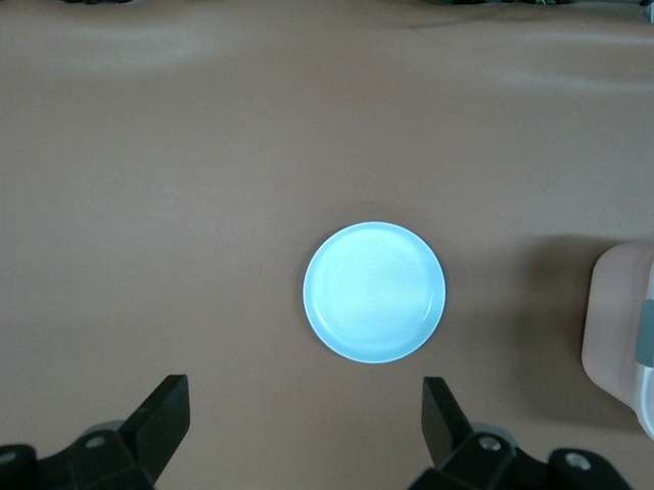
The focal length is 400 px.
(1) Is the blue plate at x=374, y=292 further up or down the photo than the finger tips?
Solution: up
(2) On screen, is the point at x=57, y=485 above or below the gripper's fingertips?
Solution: below
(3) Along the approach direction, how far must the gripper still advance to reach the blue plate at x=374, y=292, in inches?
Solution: 14.5
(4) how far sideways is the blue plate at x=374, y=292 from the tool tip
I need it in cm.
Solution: right by 6.9
